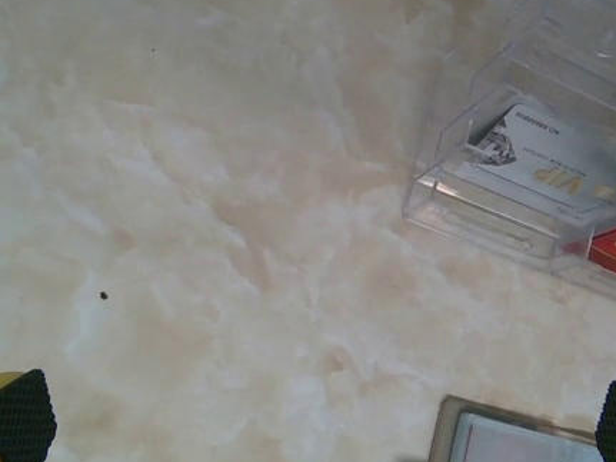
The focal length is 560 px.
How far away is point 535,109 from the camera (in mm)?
254

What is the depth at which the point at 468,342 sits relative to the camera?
31.3cm

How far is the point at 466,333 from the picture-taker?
12.35 inches

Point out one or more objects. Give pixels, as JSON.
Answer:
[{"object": "clear plastic tray", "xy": [568, 17]}]

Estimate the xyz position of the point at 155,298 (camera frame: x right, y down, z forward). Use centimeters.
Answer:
(-7.3, 3.2, 27.2)

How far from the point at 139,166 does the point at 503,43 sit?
234 millimetres

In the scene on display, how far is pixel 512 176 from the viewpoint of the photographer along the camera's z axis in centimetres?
28.8

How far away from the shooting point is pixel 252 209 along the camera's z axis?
29.0 cm

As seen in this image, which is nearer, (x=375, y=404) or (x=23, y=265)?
(x=23, y=265)

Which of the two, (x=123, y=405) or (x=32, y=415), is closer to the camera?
(x=32, y=415)

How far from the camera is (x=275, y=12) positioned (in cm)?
30.6

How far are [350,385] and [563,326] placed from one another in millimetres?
137

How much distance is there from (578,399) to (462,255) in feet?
0.362

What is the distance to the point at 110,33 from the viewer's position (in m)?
0.280

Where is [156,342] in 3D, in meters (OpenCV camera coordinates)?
(-0.071, 0.052, 0.270)

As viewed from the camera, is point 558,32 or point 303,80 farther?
point 558,32

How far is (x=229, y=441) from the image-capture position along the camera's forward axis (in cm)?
27.3

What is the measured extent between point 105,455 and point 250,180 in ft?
0.474
